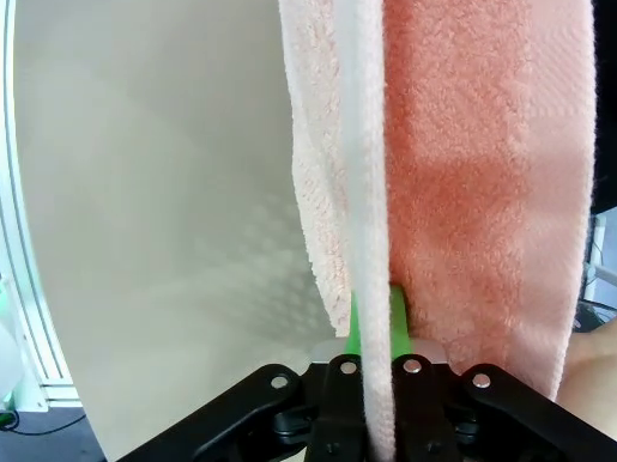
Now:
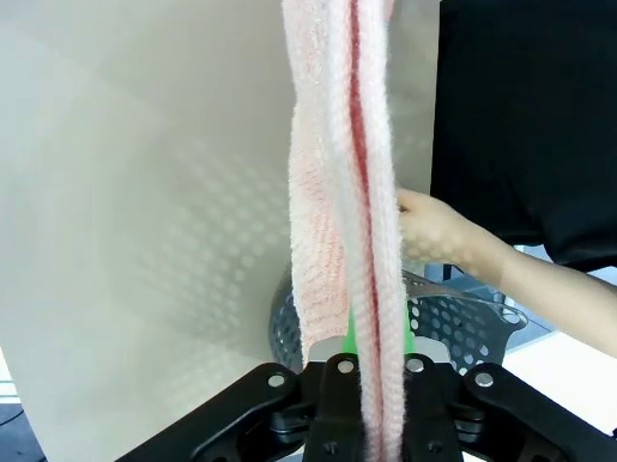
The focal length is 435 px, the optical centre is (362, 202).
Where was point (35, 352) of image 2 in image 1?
[98, 356]
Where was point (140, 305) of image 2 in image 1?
[211, 308]
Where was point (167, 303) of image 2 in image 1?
[240, 305]
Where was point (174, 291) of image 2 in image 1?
[248, 293]
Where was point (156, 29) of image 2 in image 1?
[220, 17]
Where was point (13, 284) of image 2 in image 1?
[75, 287]
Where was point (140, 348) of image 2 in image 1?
[211, 353]
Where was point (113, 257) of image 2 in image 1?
[182, 258]
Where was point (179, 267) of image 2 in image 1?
[253, 267]
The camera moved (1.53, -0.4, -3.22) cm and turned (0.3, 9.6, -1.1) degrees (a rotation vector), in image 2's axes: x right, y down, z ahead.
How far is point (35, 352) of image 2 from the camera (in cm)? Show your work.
Match in image 1: (98, 356)
Lens distortion: too large to triangulate
Depth ≈ 40.1 cm
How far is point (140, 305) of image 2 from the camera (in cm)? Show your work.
Match in image 1: (211, 308)
Lens distortion: too large to triangulate
Depth ≈ 45.8 cm
